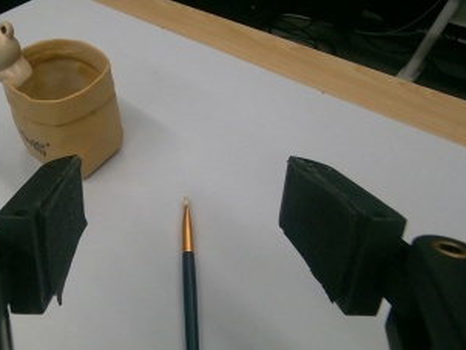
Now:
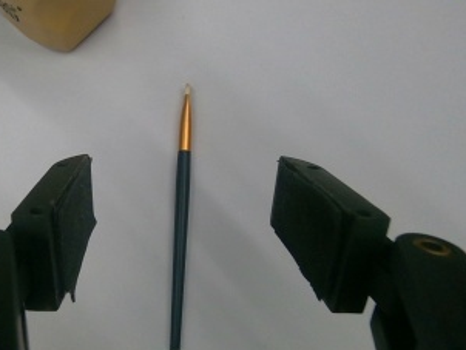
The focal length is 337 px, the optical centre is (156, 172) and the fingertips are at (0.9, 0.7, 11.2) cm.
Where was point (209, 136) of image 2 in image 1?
[209, 236]
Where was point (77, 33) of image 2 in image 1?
[92, 162]
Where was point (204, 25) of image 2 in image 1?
[196, 153]
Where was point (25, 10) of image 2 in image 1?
[52, 145]
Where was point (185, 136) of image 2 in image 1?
[188, 239]
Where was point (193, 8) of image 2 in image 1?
[186, 142]
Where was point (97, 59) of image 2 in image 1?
[108, 184]
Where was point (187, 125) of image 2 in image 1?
[188, 230]
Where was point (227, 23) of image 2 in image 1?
[215, 151]
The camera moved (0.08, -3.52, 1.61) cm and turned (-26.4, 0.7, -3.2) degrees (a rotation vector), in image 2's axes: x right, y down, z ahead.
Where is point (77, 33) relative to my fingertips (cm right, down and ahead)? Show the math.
Same point in image 1: (92, 162)
Lens distortion: small
Corrected for the turn = (92, 162) rotated by (26.4, -0.7, 3.2) degrees = (84, -13)
Parallax in y = -13 - 33 = -46 px
Pixels from centre = -13 - 172 = -185 px
Depth = (focal length × move down - pixels from centre × move ahead) / parallax = (337 × (-3.52) - (-185) × 1.61) / (-46) = (-1186.24 - (-297.85)) / (-46) = -888.39 / (-46) = 19.3 cm
Right of the camera = (x - centre x) × depth / focal length = (77 - 156) × 19.3 / 337 = -4.5 cm
Down from the camera = (y - centre y) × depth / focal length = (33 - 172) × 19.3 / 337 = -8.0 cm
From the fingertips = (right, down, depth) - fingertips = (-4.5, -8.0, 19.3) - (0.9, 0.7, 11.2) = (-5.4, -8.7, 8.1) cm
Between the fingers? no
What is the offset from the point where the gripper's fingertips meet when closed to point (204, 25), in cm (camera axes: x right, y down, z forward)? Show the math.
Same point in image 1: (196, 153)
Lens distortion: small
Corrected for the turn = (196, 153) rotated by (26.4, -0.7, 3.2) degrees = (203, -17)
Parallax in y = -17 - 25 = -42 px
Pixels from centre = -17 - 172 = -189 px
Depth = (focal length × move down - pixels from centre × move ahead) / parallax = (337 × (-3.52) - (-189) × 1.61) / (-42) = (-1186.24 - (-304.29)) / (-42) = -881.95 / (-42) = 21.0 cm
Right of the camera = (x - centre x) × depth / focal length = (204 - 156) × 21.0 / 337 = 3.0 cm
Down from the camera = (y - centre y) × depth / focal length = (25 - 172) × 21.0 / 337 = -9.2 cm
From the fingertips = (right, down, depth) - fingertips = (3.0, -9.2, 21.0) - (0.9, 0.7, 11.2) = (2.1, -9.9, 9.8) cm
Between the fingers? no
